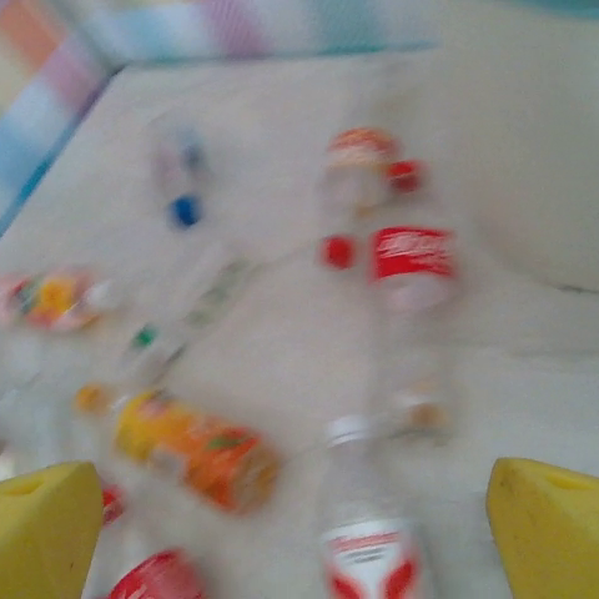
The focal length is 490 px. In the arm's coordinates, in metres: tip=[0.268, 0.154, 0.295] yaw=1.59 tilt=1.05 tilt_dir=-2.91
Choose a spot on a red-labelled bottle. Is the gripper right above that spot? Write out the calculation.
Red-labelled bottle: at (363, 549)
Spot straight below the gripper: (443, 568)
Error right in the image: about -0.038 m
Error up in the image: about 0.009 m
Image right, in the arm's axes = (cos(yaw), sin(yaw)) = (cos(1.59), sin(1.59)) = (-0.019, 1.000)
Image up, in the arm's axes = (-sin(yaw), cos(yaw)) = (-1.000, -0.019)
Move = error right * image right + error up * image up = -0.038 * (-0.019, 1.000) + 0.009 * (-1.000, -0.019) = (-0.008, -0.038) m
Target = tip + move = (0.268, 0.154) + (-0.008, -0.038) = (0.260, 0.116) m
Distance to move = sqrt((-0.008)^2 + (-0.038)^2) = 0.039 m
Lined up (within 0.02 m)? 0.039 >= 0.02, so no
